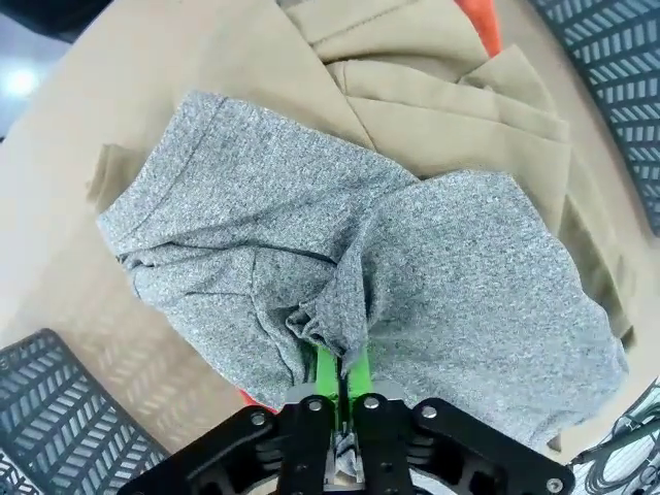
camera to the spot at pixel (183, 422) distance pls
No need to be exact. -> 27 cm
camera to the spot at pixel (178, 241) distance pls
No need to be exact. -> 13 cm
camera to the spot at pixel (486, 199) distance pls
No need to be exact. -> 12 cm
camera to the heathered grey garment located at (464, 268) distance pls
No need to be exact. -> 12 cm
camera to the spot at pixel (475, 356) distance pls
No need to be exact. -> 14 cm
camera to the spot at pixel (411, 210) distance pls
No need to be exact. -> 12 cm
